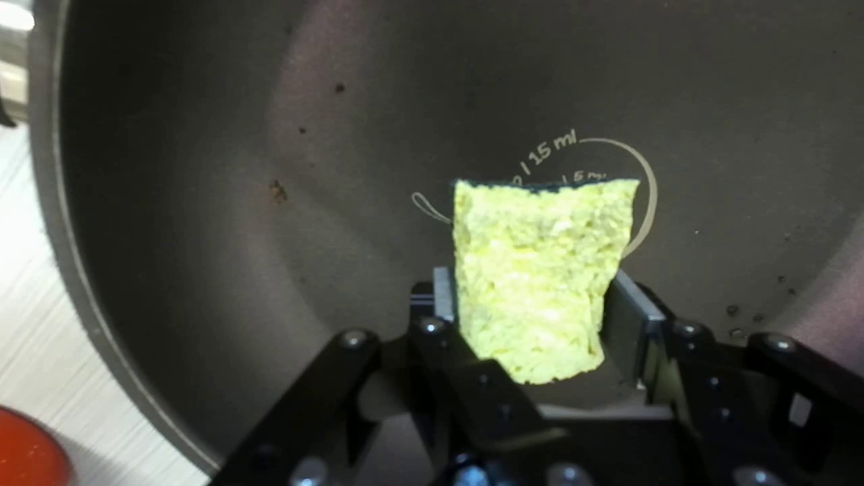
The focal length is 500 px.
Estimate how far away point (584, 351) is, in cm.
14.9
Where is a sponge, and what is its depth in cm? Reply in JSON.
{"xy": [540, 256], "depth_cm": 14.2}
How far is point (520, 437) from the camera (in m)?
0.083
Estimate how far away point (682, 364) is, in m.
0.103
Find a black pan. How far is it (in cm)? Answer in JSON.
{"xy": [195, 223], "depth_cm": 17.6}
